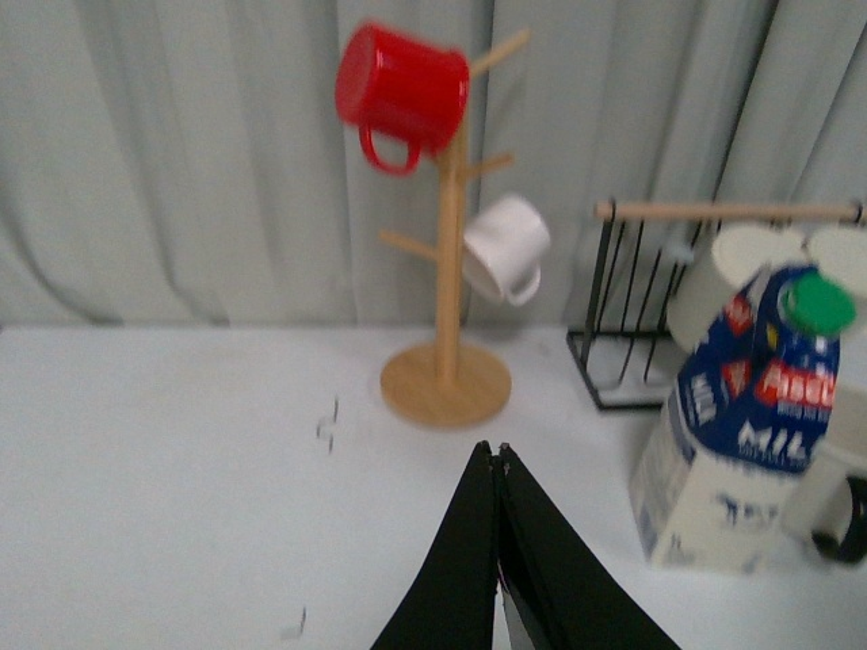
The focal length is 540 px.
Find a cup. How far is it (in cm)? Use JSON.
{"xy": [401, 88], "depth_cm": 34.0}
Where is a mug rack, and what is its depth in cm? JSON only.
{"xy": [630, 341], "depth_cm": 58.4}
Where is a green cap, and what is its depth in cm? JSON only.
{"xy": [817, 305], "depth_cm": 26.1}
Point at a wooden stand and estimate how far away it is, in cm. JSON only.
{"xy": [443, 382], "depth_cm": 51.4}
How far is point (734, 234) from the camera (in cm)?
43.2
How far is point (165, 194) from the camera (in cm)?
51.2
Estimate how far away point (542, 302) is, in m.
0.60
